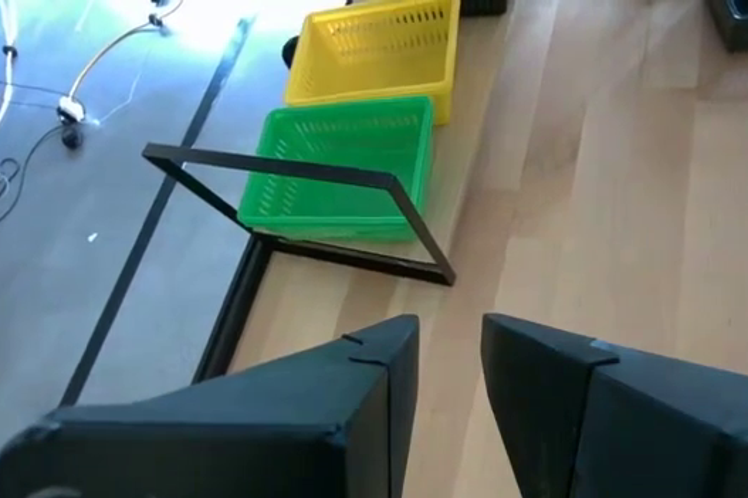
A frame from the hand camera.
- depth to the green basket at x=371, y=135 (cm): 42.5
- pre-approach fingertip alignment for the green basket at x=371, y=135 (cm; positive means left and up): +4.6, +1.9
